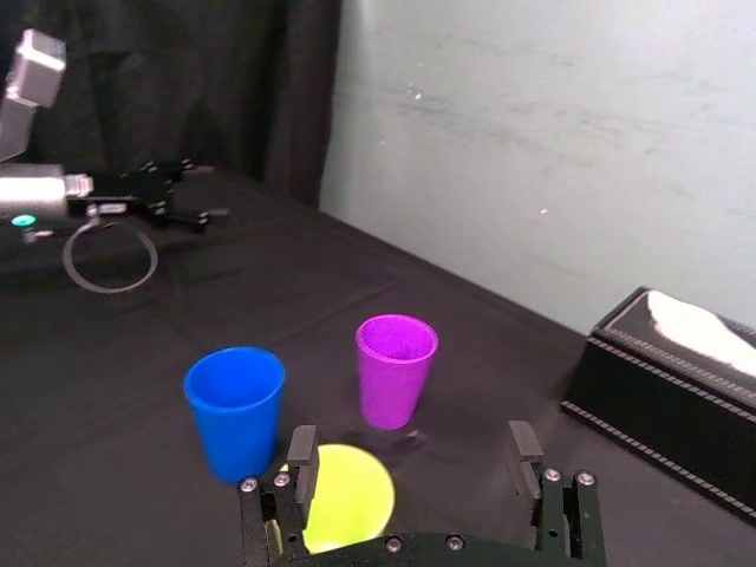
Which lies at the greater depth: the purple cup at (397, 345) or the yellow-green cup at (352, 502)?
The purple cup.
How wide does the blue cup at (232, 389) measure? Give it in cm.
5.6 centimetres.
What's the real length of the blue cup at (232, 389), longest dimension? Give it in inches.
3.7 inches.
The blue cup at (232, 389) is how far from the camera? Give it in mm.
351 millimetres.
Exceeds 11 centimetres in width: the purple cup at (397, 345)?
No.
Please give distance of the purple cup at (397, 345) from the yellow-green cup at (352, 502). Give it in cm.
16.2 centimetres.
